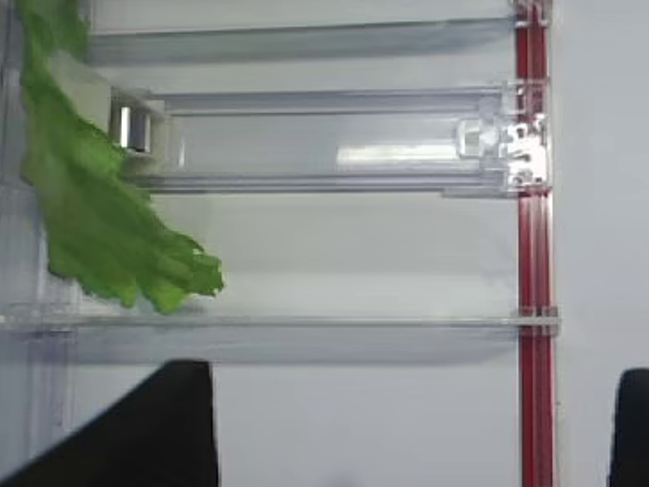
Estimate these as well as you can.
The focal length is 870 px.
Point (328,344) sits 29.4 centimetres from the camera.
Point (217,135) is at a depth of 31.3 centimetres.
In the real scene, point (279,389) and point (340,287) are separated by 3.9 centimetres, point to point.
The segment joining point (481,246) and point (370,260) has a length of 3.8 centimetres.
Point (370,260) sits 29.5 centimetres from the camera.
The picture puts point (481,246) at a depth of 28.8 centimetres.
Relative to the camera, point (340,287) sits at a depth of 29.6 centimetres.
